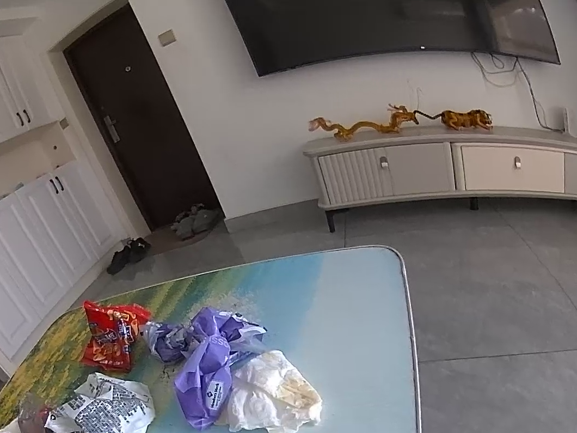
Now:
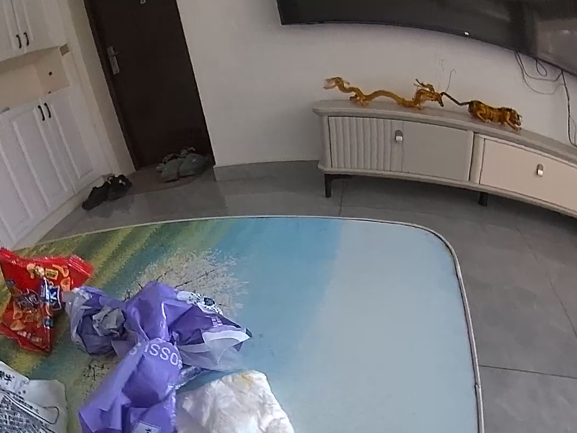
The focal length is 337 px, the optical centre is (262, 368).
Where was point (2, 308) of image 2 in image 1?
[77, 350]
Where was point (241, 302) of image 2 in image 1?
[260, 319]
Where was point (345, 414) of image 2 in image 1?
[326, 365]
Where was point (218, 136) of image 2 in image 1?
[223, 191]
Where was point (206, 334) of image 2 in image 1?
[241, 330]
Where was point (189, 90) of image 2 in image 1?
[188, 150]
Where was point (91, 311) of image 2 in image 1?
[164, 333]
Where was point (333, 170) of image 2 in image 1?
[333, 206]
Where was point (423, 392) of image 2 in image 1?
[374, 346]
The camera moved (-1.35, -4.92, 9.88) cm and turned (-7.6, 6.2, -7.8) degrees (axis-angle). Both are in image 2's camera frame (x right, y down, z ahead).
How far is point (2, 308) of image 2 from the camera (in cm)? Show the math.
Match in image 1: (77, 350)
Lens distortion: too large to triangulate
Depth by eye: about 26.8 cm
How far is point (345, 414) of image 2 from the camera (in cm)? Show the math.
Match in image 1: (326, 365)
Lens distortion: small
Without the rotation = (326, 365) rotated by (7.6, -6.2, 7.8) degrees = (292, 327)
Shift in y = 327 - 414 = -87 px
Pixels from centre = 327 - 368 = -41 px
Depth = (focal length * move down - pixels from centre * move ahead) / shift = (337 * (-4.92) - (-41) * 9.88) / (-87) = (-1658.04 - (-405.08)) / (-87) = -1252.96 / (-87) = 14.4 cm
